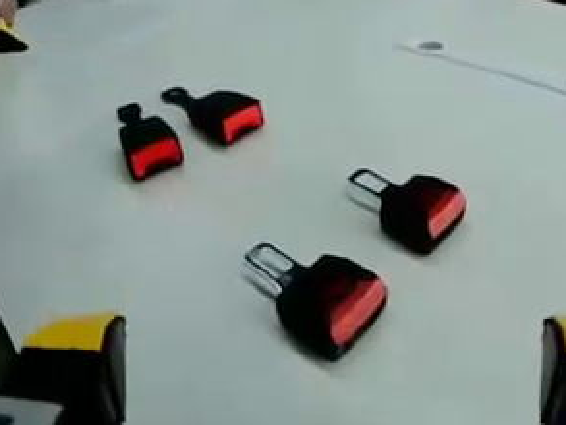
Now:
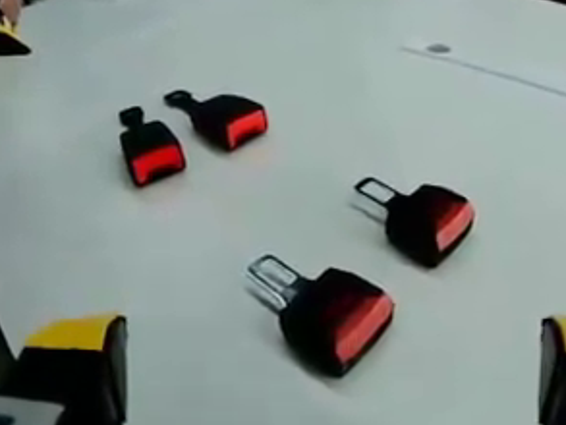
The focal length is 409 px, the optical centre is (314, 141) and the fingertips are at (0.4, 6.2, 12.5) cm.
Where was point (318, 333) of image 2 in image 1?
[314, 318]
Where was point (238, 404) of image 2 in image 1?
[236, 390]
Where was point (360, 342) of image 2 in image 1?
[354, 326]
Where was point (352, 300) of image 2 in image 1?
[347, 285]
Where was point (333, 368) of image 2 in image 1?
[328, 351]
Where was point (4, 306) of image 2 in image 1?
[5, 301]
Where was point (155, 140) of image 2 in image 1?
[153, 134]
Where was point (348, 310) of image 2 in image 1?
[343, 294]
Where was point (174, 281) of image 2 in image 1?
[173, 271]
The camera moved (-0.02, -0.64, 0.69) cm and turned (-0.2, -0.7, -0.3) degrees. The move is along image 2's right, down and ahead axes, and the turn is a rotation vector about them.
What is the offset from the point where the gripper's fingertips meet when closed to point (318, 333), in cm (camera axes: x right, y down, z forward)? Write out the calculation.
Same point in image 1: (314, 318)
Lens distortion: too large to triangulate
Estimated depth ≈ 18.8 cm
Right of the camera ≈ 0.2 cm
Down from the camera ≈ 9.6 cm
Offset = (right, down, depth) − fingertips = (0.2, 9.6, 18.8) − (0.4, 6.2, 12.5) = (-0.2, 3.4, 6.3) cm
Between the fingers? no
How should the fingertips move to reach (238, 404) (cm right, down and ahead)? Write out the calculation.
Same point in image 1: (236, 390)
Lens distortion: too large to triangulate
Estimated depth ≈ 17.5 cm
Right of the camera ≈ -3.9 cm
Down from the camera ≈ 13.5 cm
Offset = (right, down, depth) − fingertips = (-3.9, 13.5, 17.5) − (0.4, 6.2, 12.5) = (-4.3, 7.3, 5.0) cm
Between the fingers? no
